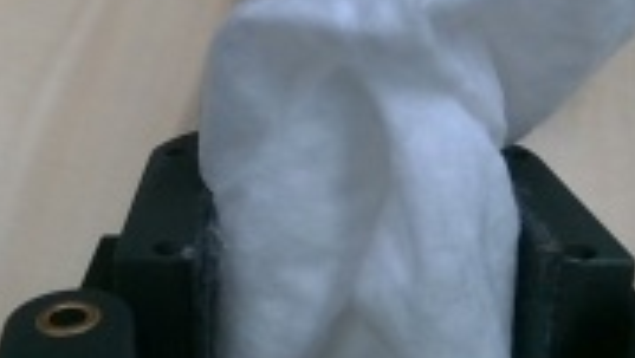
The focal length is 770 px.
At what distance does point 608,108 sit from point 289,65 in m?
0.13

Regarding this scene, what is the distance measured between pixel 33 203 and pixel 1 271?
0.053ft

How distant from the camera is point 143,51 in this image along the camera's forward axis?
18.5 cm

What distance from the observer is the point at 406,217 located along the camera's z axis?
0.238ft

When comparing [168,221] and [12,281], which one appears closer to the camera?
[168,221]

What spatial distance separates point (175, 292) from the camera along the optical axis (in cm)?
7.4

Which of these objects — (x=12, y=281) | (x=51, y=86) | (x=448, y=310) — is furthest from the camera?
(x=51, y=86)

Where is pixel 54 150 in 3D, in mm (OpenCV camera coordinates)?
(-59, -6, 168)

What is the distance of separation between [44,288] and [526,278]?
0.345 ft

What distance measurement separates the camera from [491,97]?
78 millimetres

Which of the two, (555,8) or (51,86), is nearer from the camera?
(555,8)

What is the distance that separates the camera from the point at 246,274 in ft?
0.27

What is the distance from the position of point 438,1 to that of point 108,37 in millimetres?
131

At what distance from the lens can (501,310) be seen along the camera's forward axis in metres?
0.08

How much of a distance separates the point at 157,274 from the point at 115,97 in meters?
0.11

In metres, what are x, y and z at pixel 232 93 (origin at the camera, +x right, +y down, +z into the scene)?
(-0.009, -0.009, 0.082)

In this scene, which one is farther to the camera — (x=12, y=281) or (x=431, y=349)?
(x=12, y=281)

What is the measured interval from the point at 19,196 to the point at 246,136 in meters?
0.10

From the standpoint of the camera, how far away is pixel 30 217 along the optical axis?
15.9 centimetres

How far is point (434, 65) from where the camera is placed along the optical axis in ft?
0.25

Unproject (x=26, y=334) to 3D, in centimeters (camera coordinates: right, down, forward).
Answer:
(-2.6, 1.4, 6.7)

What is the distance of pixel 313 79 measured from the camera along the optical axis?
0.257ft

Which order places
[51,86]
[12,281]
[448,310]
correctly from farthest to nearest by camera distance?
[51,86] > [12,281] > [448,310]
